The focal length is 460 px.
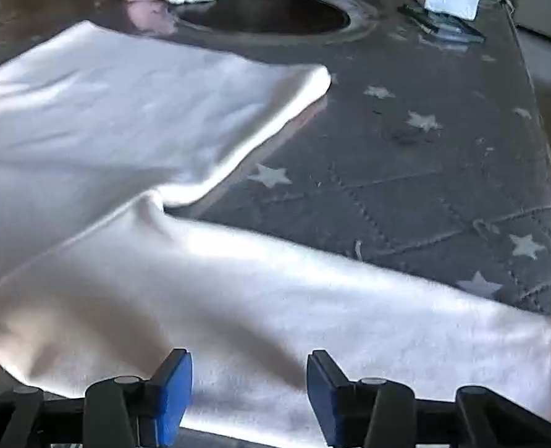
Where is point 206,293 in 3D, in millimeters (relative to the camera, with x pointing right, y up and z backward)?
(-29, -29, -190)

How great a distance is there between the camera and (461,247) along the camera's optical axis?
0.23m

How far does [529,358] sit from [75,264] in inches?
8.13

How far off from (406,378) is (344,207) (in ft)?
0.36

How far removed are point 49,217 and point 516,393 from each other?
0.23m

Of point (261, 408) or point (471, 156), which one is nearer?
point (261, 408)

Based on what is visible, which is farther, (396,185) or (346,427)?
(396,185)

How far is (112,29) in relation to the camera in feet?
1.51

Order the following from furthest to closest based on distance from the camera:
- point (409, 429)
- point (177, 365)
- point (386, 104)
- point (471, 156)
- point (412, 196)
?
point (386, 104), point (471, 156), point (412, 196), point (177, 365), point (409, 429)

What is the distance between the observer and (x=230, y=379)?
163 millimetres

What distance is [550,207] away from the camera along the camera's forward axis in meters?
0.27

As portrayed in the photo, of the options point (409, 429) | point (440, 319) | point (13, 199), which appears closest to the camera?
point (409, 429)

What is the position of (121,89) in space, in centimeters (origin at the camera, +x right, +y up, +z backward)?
(-11.7, 10.5, -33.1)

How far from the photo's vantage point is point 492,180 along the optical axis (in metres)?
0.29

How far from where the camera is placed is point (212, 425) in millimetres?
149

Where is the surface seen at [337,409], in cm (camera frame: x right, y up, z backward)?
(1.4, -3.9, -9.2)

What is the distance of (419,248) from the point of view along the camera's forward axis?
0.761 feet

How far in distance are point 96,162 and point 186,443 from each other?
17.7cm

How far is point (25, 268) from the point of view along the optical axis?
0.19 m

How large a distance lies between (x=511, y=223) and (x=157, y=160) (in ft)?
0.71

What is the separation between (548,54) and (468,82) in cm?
332.8

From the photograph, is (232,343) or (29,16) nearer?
(232,343)

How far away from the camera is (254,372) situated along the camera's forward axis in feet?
0.55
